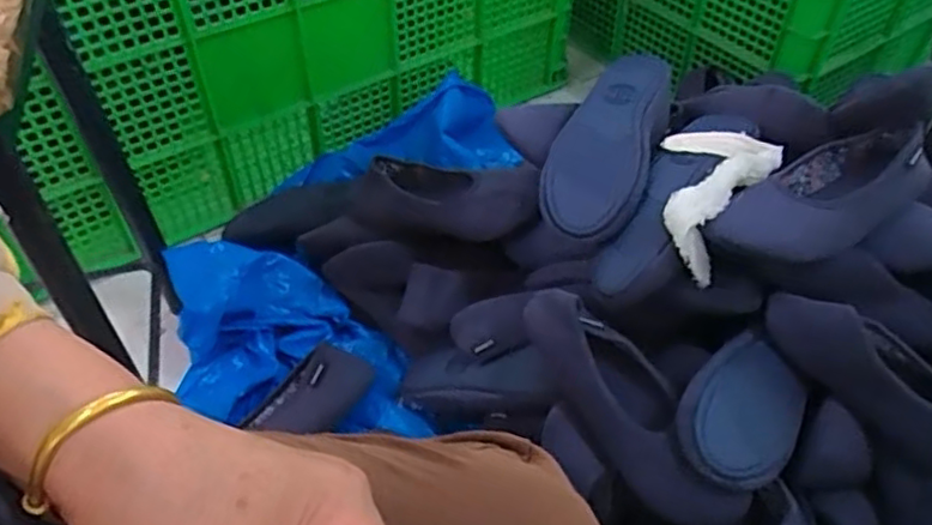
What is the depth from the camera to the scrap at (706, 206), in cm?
71.1
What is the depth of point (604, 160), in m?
0.729
